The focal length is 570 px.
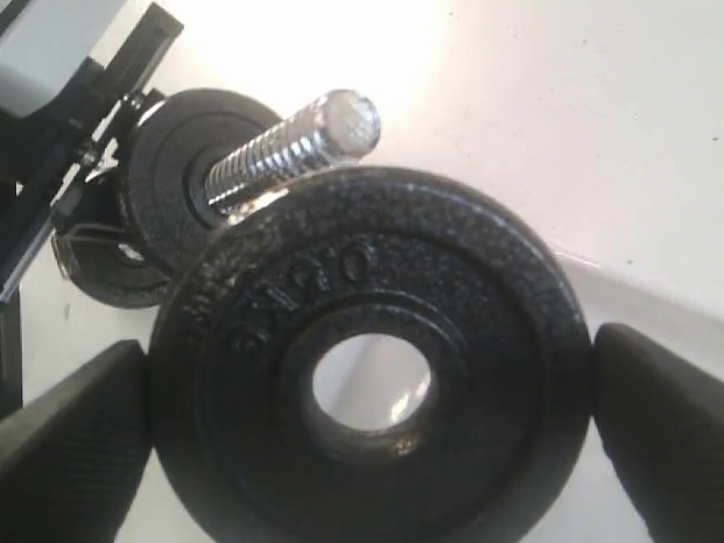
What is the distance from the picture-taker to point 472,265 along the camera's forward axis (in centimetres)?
10.1

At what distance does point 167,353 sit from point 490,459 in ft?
0.199

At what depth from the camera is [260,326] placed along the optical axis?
3.99 inches

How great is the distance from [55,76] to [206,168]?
7.1 cm

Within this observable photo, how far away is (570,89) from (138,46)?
19.5cm

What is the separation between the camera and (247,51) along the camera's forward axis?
1.533 ft

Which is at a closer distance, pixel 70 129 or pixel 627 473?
pixel 627 473

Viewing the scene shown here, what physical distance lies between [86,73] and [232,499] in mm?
207

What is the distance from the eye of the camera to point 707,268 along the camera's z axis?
207 mm

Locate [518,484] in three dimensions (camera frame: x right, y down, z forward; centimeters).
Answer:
(2.8, 3.8, 10.6)

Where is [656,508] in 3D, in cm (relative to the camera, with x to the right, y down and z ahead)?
(4.4, 3.6, 9.0)

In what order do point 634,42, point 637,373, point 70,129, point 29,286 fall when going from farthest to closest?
point 29,286 > point 634,42 > point 70,129 > point 637,373

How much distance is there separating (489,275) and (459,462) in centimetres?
3.5

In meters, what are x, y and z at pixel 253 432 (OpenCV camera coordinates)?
(-0.019, 0.029, 0.104)

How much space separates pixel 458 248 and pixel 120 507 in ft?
0.231

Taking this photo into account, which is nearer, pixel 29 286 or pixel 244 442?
pixel 244 442

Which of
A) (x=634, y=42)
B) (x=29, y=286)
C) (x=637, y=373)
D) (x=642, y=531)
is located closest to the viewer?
(x=637, y=373)

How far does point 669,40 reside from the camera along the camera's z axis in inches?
9.80

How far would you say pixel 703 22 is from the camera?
243 millimetres

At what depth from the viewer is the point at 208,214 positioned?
0.796 ft

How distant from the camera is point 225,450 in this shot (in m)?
0.105

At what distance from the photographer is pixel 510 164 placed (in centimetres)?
27.4
